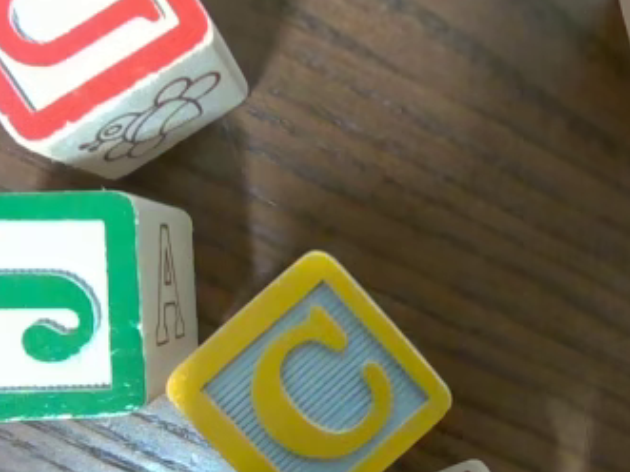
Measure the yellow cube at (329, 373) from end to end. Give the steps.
Physical size ~ 3.0 cm
Opposite edges: (231, 463), (389, 320)
Size in the image = sqrt((389 - 231)**2 + (463 - 320)**2) = 213 px
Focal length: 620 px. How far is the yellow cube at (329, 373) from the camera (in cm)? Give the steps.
Distance = focal length * physical size / size in the image = 620 * 3.0 / 213 = 8.7 cm
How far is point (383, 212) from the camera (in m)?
0.115
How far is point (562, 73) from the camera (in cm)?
11.6
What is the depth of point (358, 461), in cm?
8.7
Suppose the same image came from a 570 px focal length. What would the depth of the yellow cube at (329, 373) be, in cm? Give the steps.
Distance = focal length * physical size / size in the image = 570 * 3.0 / 213 = 8.0 cm
